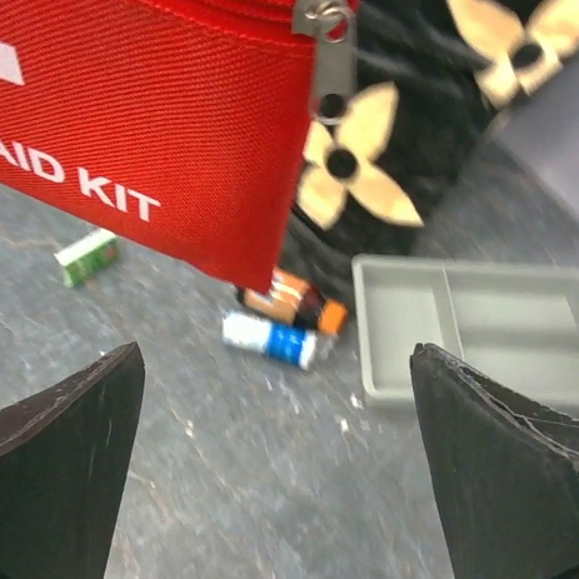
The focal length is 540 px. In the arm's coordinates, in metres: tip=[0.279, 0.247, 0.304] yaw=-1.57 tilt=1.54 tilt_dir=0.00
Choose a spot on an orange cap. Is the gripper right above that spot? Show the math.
Orange cap: at (334, 313)
Spot straight below the gripper: (251, 568)
Error right in the picture ≈ 0.066 m
Error up in the picture ≈ 0.201 m
Picture right, in the arm's axes = (cos(yaw), sin(yaw)) = (cos(-1.57), sin(-1.57)) = (0.001, -1.000)
Picture up, in the arm's axes = (-sin(yaw), cos(yaw)) = (1.000, 0.001)
Move = error right × picture right + error up × picture up = 0.066 × (0.001, -1.000) + 0.201 × (1.000, 0.001) = (0.201, -0.066) m
New position = tip + move = (0.279, 0.247) + (0.201, -0.066) = (0.480, 0.181) m
Distance to move = √(0.201² + (-0.066)²) = 0.212 m
Lined up (within 0.02 m)? 0.212 ≥ 0.02, so no
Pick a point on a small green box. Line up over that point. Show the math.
Small green box: at (84, 259)
Spot straight below the gripper: (251, 568)
Error right in the picture ≈ -0.170 m
Error up in the picture ≈ 0.262 m
Picture right, in the arm's axes = (cos(yaw), sin(yaw)) = (cos(-1.57), sin(-1.57)) = (0.001, -1.000)
Picture up, in the arm's axes = (-sin(yaw), cos(yaw)) = (1.000, 0.001)
Move = error right × picture right + error up × picture up = -0.170 × (0.001, -1.000) + 0.262 × (1.000, 0.001) = (0.262, 0.170) m
New position = tip + move = (0.279, 0.247) + (0.262, 0.170) = (0.541, 0.417) m
Distance to move = √(0.262² + 0.170²) = 0.312 m
Lined up to begin with (within 0.02 m)? 0.312 ≥ 0.02, so no
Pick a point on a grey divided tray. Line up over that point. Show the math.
Grey divided tray: at (515, 317)
Spot straight below the gripper: (251, 568)
Error right in the picture ≈ 0.251 m
Error up in the picture ≈ 0.226 m
Picture right, in the arm's axes = (cos(yaw), sin(yaw)) = (cos(-1.57), sin(-1.57)) = (0.001, -1.000)
Picture up, in the arm's axes = (-sin(yaw), cos(yaw)) = (1.000, 0.001)
Move = error right × picture right + error up × picture up = 0.251 × (0.001, -1.000) + 0.226 × (1.000, 0.001) = (0.226, -0.251) m
New position = tip + move = (0.279, 0.247) + (0.226, -0.251) = (0.505, -0.004) m
Distance to move = √(0.226² + (-0.251)²) = 0.338 m
Lined up to begin with (within 0.02 m)? 0.338 ≥ 0.02, so no
